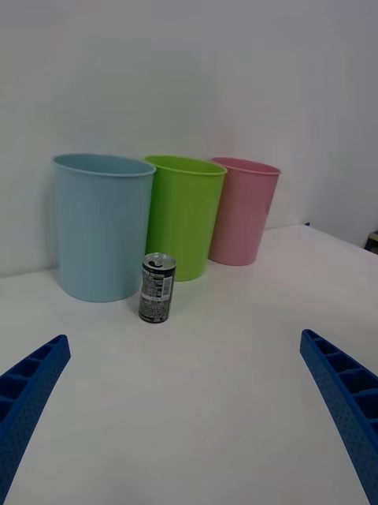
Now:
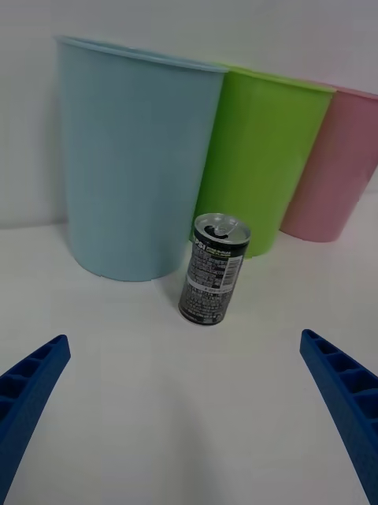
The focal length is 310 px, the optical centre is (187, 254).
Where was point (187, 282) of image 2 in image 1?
[141, 296]
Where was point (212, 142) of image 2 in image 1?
[152, 207]
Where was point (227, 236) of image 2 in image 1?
[161, 265]
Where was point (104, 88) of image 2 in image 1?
[85, 190]
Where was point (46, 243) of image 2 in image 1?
[43, 282]
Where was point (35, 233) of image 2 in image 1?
[34, 276]
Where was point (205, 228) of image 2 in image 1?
[149, 262]
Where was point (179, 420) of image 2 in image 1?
[140, 370]
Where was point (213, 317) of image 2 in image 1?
[160, 317]
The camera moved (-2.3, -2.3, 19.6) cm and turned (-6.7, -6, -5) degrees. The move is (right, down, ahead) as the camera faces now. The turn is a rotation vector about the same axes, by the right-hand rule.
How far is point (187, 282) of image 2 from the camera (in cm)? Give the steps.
In image 1: (141, 296)
Lens distortion: small
Corrected for the turn = (141, 296) rotated by (6.7, 6, 5) degrees = (172, 257)
Disparity in y = 257 - 282 = -25 px
Pixels from centre = 257 - 254 = 3 px
Depth = (focal length * move down - pixels from centre * move ahead) / disparity = (310 * (-2.3) - 3 * 19.6) / (-25) = (-713 - 58.8) / (-25) = -771.8 / (-25) = 30.9 cm
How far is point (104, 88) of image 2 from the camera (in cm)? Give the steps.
In image 1: (85, 190)
Lens distortion: small
Corrected for the turn = (85, 190) rotated by (6.7, 6, 5) degrees = (125, 146)
Disparity in y = 146 - 88 = 58 px
Pixels from centre = 146 - 254 = -108 px
Depth = (focal length * move down - pixels from centre * move ahead) / disparity = (310 * (-2.3) - (-108) * 19.6) / 58 = (-713 - (-2116.8)) / 58 = 1403.8 / 58 = 24.2 cm
